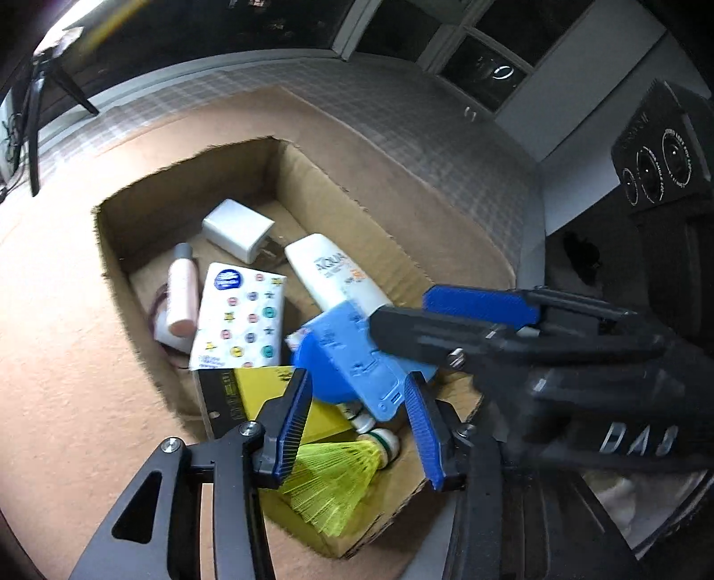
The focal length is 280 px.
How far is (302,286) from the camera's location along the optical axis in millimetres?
229

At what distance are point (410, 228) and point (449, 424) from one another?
0.279 metres

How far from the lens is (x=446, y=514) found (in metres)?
0.186

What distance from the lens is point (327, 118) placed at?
0.384 meters

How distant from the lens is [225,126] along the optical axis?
0.948 feet

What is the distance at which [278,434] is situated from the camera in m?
0.077

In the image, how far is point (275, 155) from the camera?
22.1cm

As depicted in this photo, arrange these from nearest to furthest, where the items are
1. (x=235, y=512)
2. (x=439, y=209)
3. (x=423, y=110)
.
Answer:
(x=235, y=512) < (x=439, y=209) < (x=423, y=110)

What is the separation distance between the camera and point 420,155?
1.433 ft

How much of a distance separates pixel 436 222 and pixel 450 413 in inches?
12.35

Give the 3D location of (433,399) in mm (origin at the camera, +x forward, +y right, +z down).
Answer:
(95, 29, 36)

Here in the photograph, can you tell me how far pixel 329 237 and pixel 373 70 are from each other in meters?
0.818

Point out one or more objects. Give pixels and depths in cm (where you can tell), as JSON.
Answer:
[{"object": "patterned tissue pack", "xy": [243, 321]}, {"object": "yellow box", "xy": [263, 388]}, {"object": "white charger", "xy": [237, 230], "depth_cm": 20.3}, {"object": "pink bottle", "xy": [181, 299], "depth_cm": 15.6}, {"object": "yellow shuttlecock", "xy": [339, 478]}]

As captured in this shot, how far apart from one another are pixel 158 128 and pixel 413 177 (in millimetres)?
390

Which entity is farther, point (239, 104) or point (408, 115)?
point (408, 115)

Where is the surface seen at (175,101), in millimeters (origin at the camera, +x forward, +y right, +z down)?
(284, -293, -330)

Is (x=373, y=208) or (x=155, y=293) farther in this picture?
(x=373, y=208)

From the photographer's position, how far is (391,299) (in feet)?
0.704
